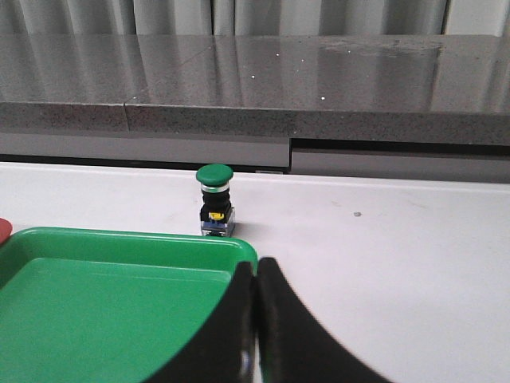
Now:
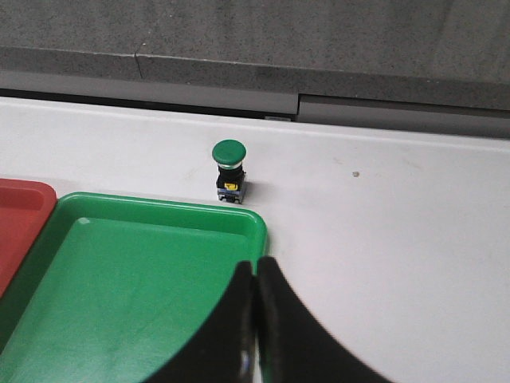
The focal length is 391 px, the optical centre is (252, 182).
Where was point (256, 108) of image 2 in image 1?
[246, 161]
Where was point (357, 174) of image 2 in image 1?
[358, 214]
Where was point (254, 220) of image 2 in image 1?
[242, 247]
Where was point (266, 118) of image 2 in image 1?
[257, 172]
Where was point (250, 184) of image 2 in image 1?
[239, 224]
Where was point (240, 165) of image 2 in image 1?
[226, 190]
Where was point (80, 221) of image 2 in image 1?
[34, 261]
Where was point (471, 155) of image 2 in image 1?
[481, 197]
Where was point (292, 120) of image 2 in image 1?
[285, 172]
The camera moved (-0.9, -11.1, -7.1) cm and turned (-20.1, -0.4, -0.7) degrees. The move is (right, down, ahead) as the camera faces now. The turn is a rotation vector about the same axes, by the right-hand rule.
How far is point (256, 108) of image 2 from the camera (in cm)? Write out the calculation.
In image 1: (246, 161)
Lens distortion: small
Corrected for the turn = (246, 161) rotated by (20.1, 0.4, 0.7) degrees = (250, 15)
Shift in y = 15 − 108 = -93 px
Pixels from centre = 15 − 182 = -167 px
Depth = (focal length × move down − pixels from centre × move ahead) ÷ shift = (391 × (-11.1) − (-167) × (-7.1)) ÷ (-93) = (-4340.1 − 1185.7) ÷ (-93) = -5525.8 ÷ (-93) = 59.4 cm
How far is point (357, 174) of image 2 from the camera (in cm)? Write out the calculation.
In image 1: (358, 214)
Lens distortion: small
Corrected for the turn = (358, 214) rotated by (20.1, 0.4, 0.7) degrees = (365, 75)
Shift in y = 75 − 174 = -99 px
Pixels from centre = 75 − 182 = -107 px
Depth = (focal length × move down − pixels from centre × move ahead) ÷ shift = (391 × (-11.1) − (-107) × (-7.1)) ÷ (-99) = (-4340.1 − 759.7) ÷ (-99) = -5099.8 ÷ (-99) = 51.5 cm
